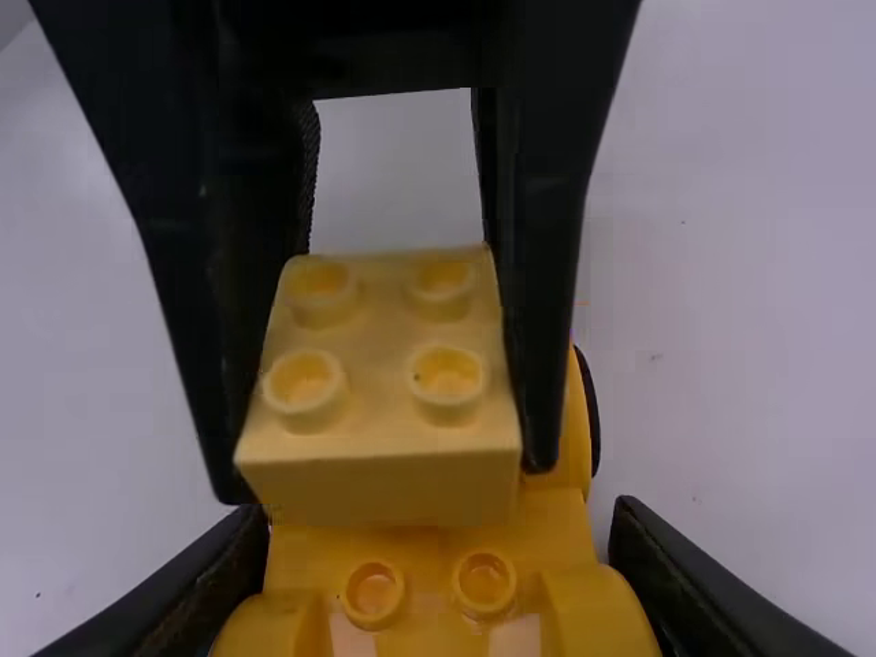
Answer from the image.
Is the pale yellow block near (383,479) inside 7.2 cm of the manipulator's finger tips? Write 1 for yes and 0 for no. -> 1
